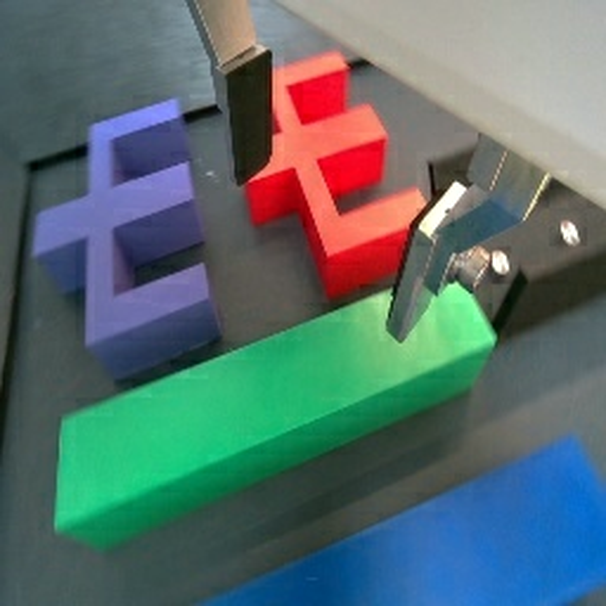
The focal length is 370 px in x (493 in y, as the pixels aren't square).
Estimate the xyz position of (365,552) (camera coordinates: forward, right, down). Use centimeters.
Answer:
(13.5, 2.6, 6.8)

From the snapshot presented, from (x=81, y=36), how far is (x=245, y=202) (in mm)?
173

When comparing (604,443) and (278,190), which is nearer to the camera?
(604,443)

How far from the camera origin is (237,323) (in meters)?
0.228

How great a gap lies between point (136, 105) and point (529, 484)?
0.335m

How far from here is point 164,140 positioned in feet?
0.932

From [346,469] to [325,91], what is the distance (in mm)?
222

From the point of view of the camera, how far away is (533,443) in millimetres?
185

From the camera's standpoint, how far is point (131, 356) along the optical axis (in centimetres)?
20.8

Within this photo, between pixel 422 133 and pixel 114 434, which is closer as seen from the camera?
pixel 114 434

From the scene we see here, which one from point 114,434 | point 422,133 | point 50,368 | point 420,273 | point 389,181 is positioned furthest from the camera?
point 422,133

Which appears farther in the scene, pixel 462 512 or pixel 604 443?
pixel 604 443

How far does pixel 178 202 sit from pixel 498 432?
8.19 inches

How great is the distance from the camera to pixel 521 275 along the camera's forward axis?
0.175m

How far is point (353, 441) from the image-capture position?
0.191 metres

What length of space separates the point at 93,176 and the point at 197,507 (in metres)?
0.181

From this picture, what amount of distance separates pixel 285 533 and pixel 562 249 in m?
0.209

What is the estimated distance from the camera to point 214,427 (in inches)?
6.33

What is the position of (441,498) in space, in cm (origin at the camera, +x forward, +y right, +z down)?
(14.2, 5.6, 5.6)

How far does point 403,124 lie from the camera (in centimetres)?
30.3

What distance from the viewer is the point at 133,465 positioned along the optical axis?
6.11 inches

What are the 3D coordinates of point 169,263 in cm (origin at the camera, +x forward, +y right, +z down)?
(25.3, -8.6, -2.1)

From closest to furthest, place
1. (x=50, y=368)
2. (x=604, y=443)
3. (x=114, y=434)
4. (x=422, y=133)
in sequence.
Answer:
(x=114, y=434) → (x=604, y=443) → (x=50, y=368) → (x=422, y=133)
